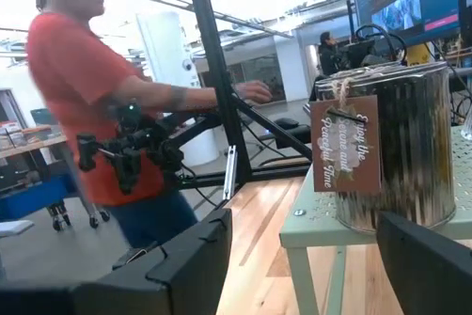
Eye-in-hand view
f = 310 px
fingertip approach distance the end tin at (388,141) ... 6 cm
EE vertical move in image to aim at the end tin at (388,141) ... up
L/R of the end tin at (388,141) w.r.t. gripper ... right
